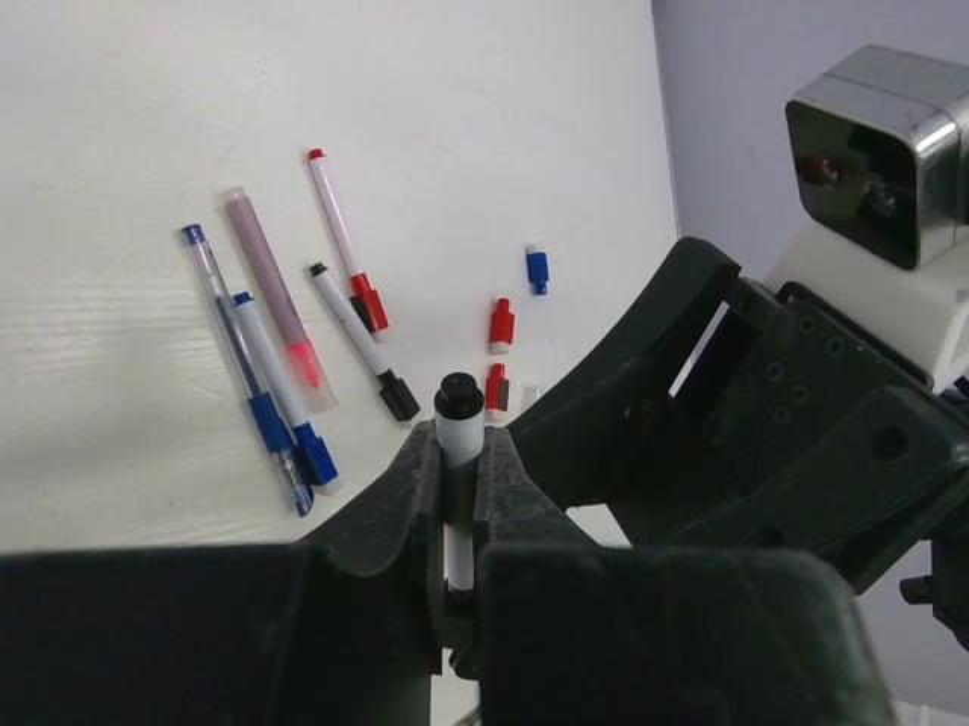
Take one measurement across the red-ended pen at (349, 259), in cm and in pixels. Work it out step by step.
Real span ~ 10.4 cm
Endpoints: (309, 154), (378, 333)
Span in the image = sqrt((378 - 309)**2 + (333 - 154)**2) = 192 px
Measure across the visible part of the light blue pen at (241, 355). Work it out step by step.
Real span ~ 14.9 cm
Endpoints: (186, 226), (308, 513)
Span in the image = sqrt((308 - 186)**2 + (513 - 226)**2) = 312 px
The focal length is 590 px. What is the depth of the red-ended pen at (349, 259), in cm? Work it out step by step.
Distance from the camera = focal length * real span / span in the image = 590 * 10.4 / 192 = 32.0 cm
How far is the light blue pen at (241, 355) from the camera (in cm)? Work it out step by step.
Distance from the camera = focal length * real span / span in the image = 590 * 14.9 / 312 = 28.2 cm
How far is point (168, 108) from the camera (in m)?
0.268
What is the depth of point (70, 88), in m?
0.239
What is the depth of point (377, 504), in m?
0.093
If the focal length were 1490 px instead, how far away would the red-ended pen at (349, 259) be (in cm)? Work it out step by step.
Distance from the camera = focal length * real span / span in the image = 1490 * 10.4 / 192 = 80.7 cm
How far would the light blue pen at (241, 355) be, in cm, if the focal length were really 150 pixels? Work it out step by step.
Distance from the camera = focal length * real span / span in the image = 150 * 14.9 / 312 = 7.2 cm
